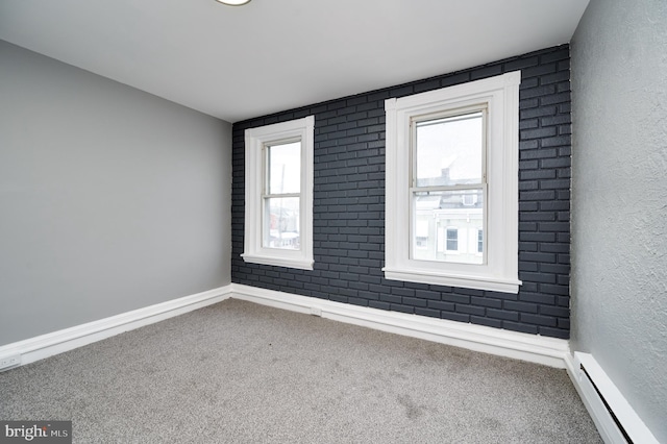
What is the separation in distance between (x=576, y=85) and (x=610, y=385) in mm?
1927

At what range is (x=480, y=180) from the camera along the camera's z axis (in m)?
2.52

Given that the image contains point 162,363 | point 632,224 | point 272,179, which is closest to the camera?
point 632,224

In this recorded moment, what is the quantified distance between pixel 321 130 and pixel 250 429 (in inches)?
112

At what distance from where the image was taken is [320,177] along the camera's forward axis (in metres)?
3.30

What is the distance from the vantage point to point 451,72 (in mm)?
2566

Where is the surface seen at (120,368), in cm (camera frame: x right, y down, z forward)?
(-162, 111, 212)

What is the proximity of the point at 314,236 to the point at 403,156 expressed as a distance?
1.37 metres

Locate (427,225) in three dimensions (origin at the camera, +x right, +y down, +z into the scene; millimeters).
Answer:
(941, 36, 2785)

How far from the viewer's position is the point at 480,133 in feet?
8.32

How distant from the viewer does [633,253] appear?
1290 millimetres

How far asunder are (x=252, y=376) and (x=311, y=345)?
633mm

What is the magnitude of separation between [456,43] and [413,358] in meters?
2.53

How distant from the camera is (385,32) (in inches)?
80.5

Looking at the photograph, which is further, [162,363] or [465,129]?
[465,129]

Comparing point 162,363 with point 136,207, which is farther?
point 136,207

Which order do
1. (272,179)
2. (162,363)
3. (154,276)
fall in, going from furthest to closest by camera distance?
(272,179) > (154,276) > (162,363)

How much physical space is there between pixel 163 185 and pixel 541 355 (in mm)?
3988

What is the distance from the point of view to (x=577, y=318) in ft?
6.44

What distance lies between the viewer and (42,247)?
2.30 metres

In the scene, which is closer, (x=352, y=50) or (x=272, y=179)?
(x=352, y=50)

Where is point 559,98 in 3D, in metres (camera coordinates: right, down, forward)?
(1.75, -0.96, 2.16)

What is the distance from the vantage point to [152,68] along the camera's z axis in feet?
8.25
